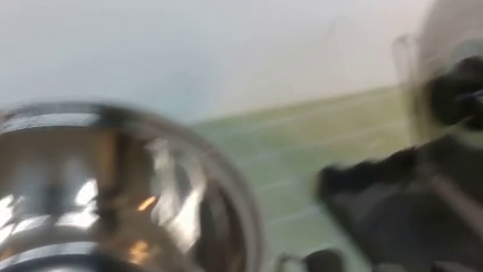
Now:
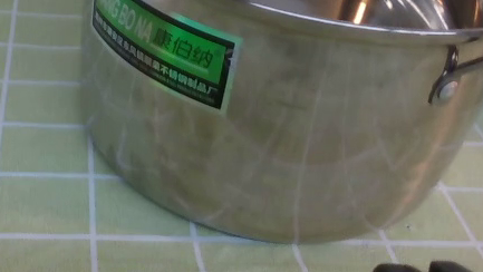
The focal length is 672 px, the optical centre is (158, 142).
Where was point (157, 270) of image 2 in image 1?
out of view
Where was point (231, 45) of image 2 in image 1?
out of view
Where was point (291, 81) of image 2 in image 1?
out of view
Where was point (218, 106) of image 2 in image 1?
out of view
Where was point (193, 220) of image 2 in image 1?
out of view
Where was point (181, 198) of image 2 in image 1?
out of view
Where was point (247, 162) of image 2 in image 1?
out of view
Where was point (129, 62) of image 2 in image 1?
out of view
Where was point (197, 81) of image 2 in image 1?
out of view
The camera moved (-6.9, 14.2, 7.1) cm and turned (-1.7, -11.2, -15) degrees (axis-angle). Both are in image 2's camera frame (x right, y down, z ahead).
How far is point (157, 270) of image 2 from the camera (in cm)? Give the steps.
Same point in image 1: out of view, so can't triangulate
Estimated depth ≈ 31.6 cm
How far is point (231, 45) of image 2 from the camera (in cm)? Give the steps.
Same point in image 1: out of view, so can't triangulate
Estimated depth ≈ 26.6 cm
